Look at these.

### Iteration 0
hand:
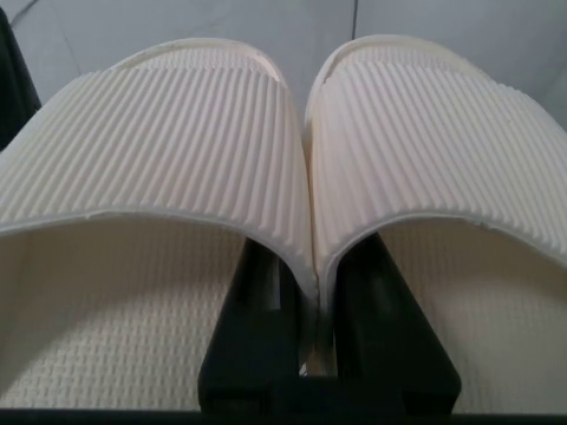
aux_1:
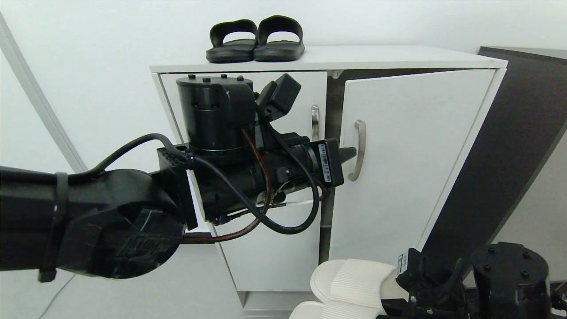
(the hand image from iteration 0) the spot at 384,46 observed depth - 0.172 metres

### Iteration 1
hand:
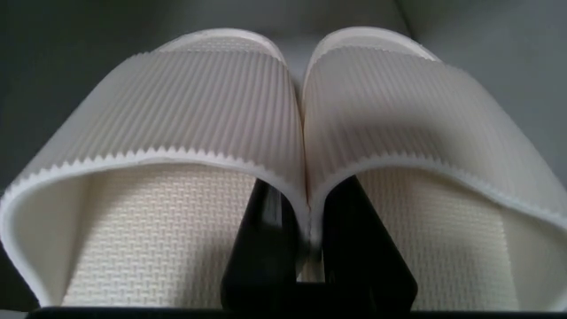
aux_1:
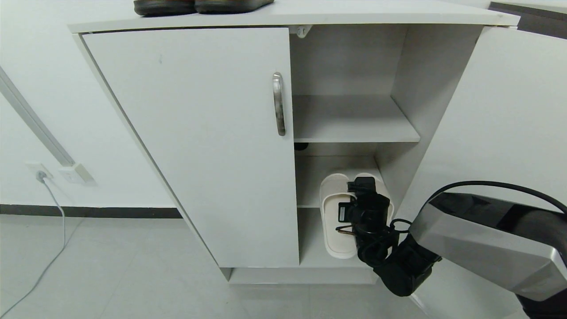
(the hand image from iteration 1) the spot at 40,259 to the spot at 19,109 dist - 0.143 metres
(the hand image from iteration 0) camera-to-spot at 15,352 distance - 0.114 metres
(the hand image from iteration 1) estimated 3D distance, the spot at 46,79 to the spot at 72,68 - 0.018 metres
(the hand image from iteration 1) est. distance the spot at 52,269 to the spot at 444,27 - 0.235 metres
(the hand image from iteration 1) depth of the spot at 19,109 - 0.194 metres
